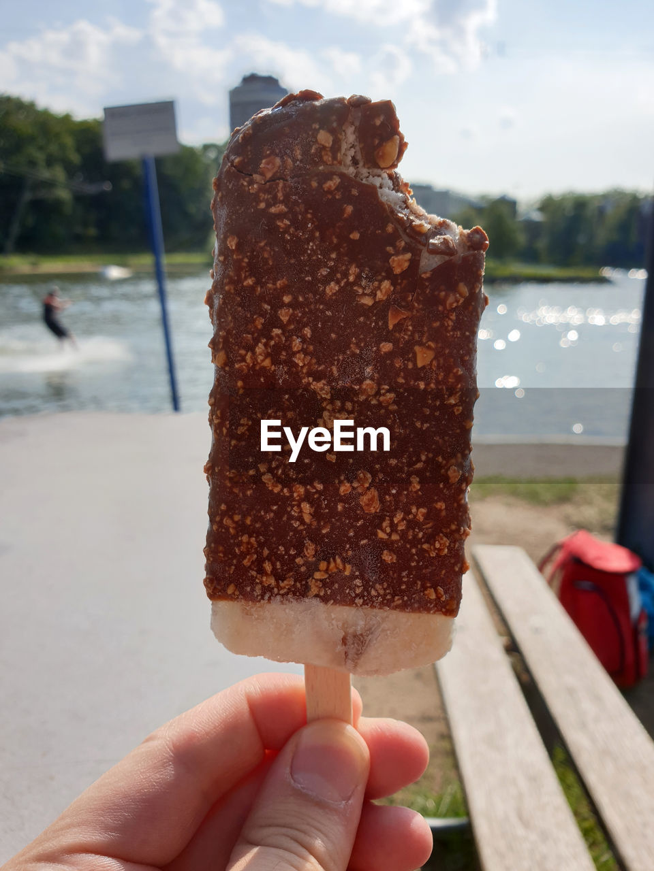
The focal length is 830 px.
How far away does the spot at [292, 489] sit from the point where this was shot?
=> ~15.8 cm
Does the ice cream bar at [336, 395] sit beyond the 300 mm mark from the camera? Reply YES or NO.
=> NO
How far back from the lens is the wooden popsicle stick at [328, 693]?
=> ~17.6 cm
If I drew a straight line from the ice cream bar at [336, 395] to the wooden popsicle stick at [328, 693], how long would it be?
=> ~6.6 cm
